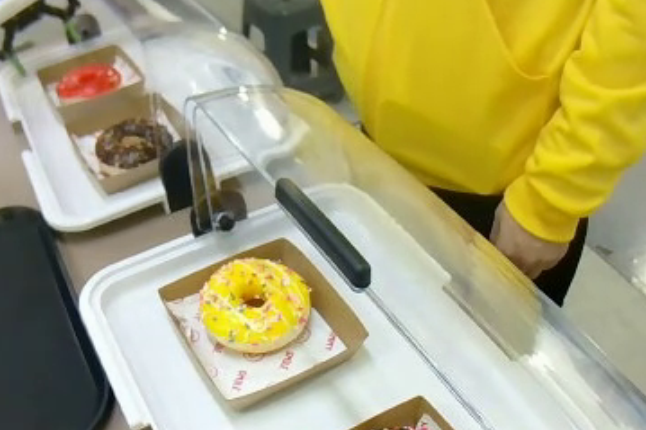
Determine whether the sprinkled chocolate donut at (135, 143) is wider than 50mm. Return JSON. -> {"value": true}
